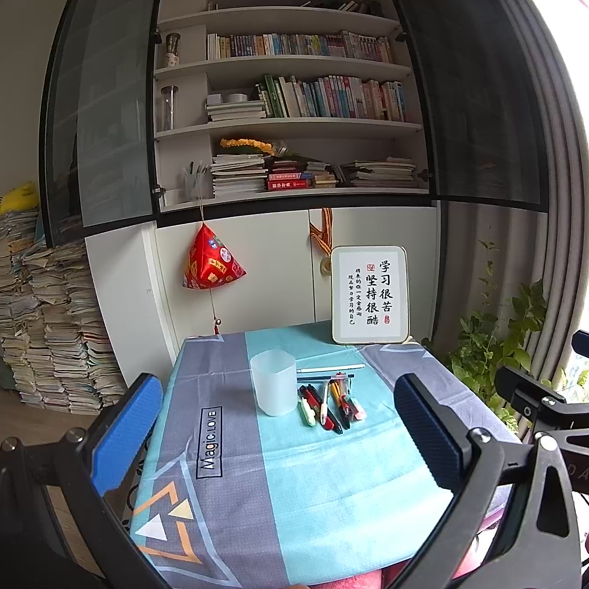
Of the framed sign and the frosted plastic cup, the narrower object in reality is the frosted plastic cup.
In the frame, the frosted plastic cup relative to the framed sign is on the left.
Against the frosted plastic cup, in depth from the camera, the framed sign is farther.
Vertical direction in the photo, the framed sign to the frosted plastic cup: down.
